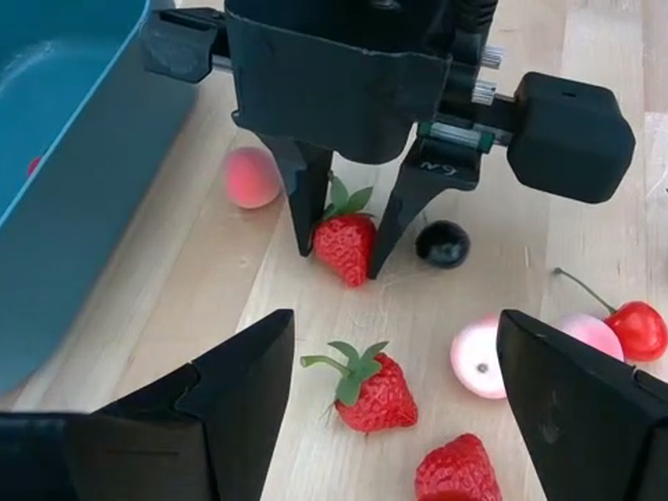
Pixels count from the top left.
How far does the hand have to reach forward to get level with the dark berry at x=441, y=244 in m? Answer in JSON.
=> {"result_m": 0.104}
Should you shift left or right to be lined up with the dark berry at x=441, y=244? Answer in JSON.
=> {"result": "right"}
